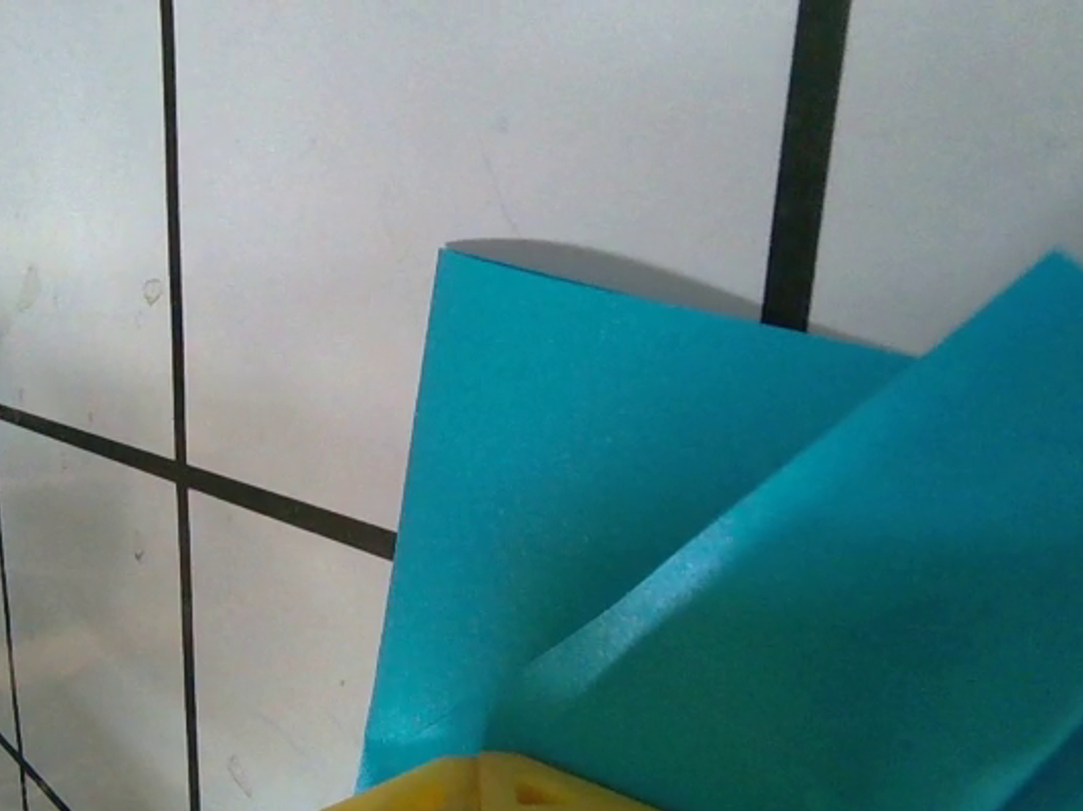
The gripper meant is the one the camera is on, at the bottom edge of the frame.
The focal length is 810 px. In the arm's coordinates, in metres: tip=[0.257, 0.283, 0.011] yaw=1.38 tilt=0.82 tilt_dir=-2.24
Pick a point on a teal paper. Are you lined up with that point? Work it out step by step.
Teal paper: pixel (852, 676)
Going straight down, the gripper lands at: (499, 788)
Offset right in the picture ≈ 0.040 m
Offset up in the picture ≈ 0.024 m
Picture right, in the arm's axes = (cos(yaw), sin(yaw)) = (cos(1.38), sin(1.38)) = (0.190, 0.982)
Picture up, in the arm's axes = (-sin(yaw), cos(yaw)) = (-0.982, 0.190)
Move = offset right × picture right + offset up × picture up = 0.040 × (0.190, 0.982) + 0.024 × (-0.982, 0.190) = (-0.016, 0.044) m
New position = tip + move = (0.257, 0.283) + (-0.016, 0.044) = (0.241, 0.327) m
Distance to move = √((-0.016)² + 0.044²) = 0.047 m
Lined up (within 0.02 m)? 0.047 ≥ 0.02, so no
